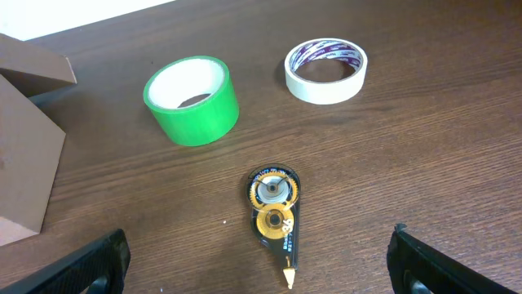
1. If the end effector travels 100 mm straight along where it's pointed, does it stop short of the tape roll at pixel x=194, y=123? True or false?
true
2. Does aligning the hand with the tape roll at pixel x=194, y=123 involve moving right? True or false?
false
